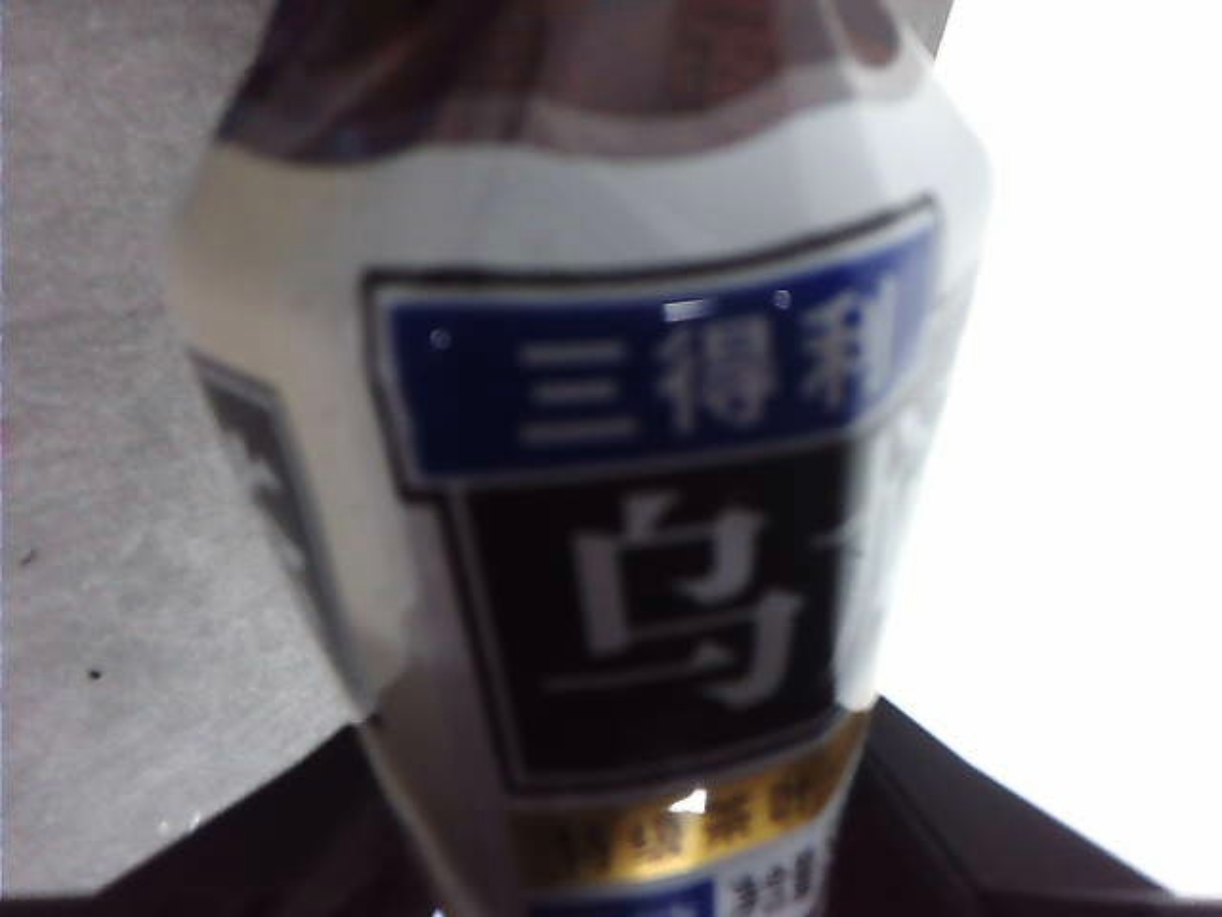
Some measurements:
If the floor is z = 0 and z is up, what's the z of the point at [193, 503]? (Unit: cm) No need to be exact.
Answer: 0
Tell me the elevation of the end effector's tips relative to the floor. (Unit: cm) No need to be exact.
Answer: 17
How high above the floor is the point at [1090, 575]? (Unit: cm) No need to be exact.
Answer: 25
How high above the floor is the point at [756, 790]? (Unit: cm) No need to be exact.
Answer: 20
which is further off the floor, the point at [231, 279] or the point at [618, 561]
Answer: point at [618, 561]
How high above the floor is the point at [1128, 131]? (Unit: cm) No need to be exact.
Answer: 14
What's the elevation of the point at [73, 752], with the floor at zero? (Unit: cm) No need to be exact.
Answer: 0
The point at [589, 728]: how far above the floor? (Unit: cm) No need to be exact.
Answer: 19
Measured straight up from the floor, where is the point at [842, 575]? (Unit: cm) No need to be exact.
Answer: 18
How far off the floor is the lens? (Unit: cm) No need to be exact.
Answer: 21
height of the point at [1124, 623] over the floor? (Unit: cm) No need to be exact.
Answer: 28
